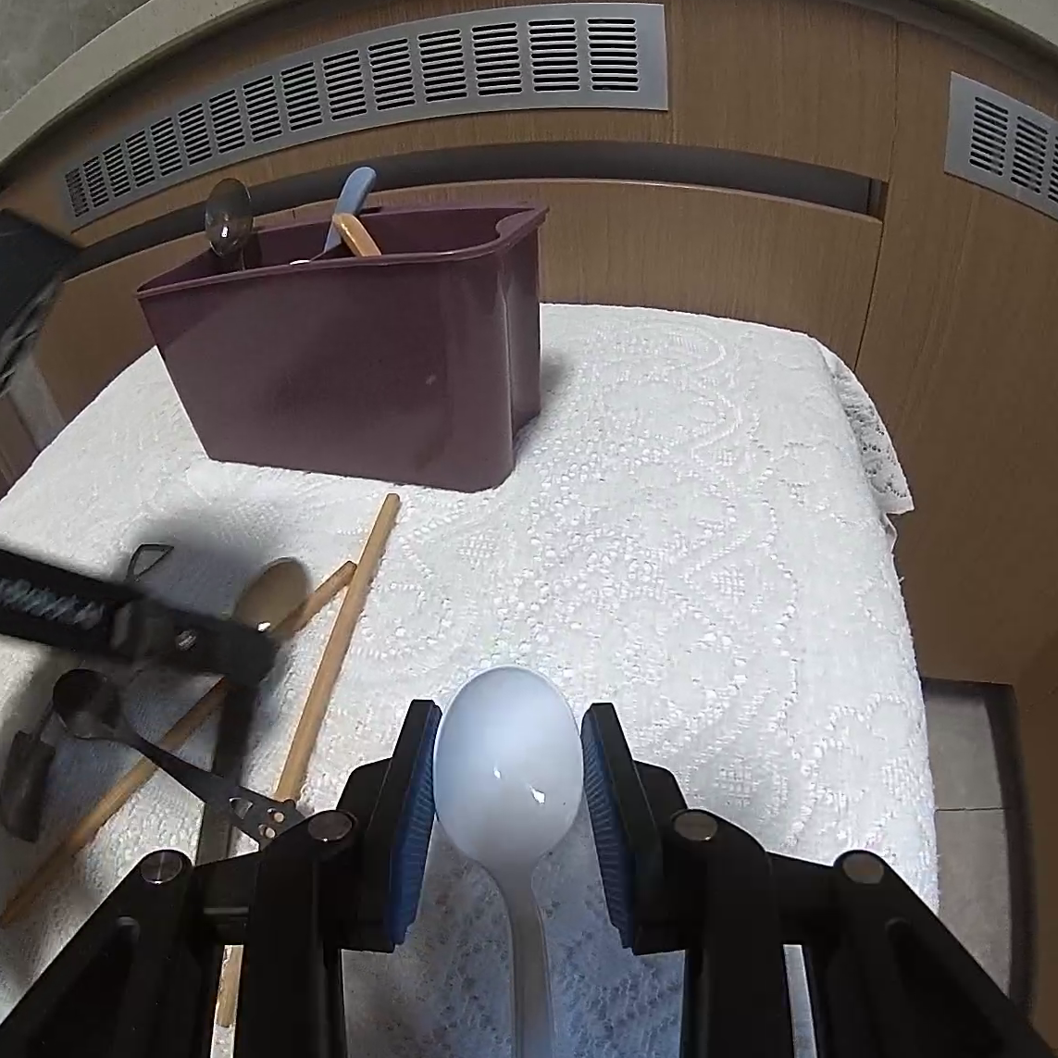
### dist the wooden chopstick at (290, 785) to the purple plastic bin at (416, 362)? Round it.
0.15 m

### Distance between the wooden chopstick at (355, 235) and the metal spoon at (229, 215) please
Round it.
0.09 m

